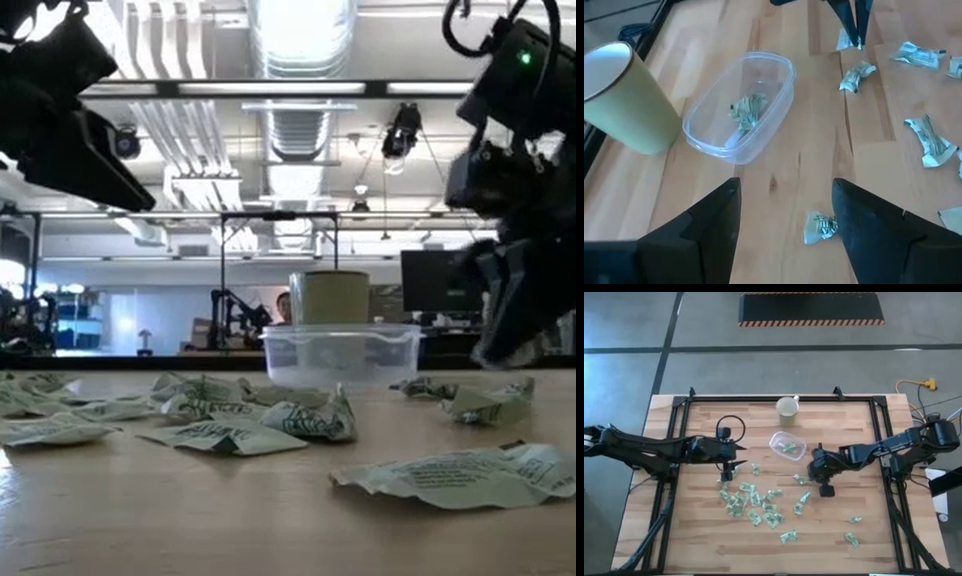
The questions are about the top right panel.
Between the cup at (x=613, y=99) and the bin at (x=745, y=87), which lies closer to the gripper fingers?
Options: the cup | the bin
the cup
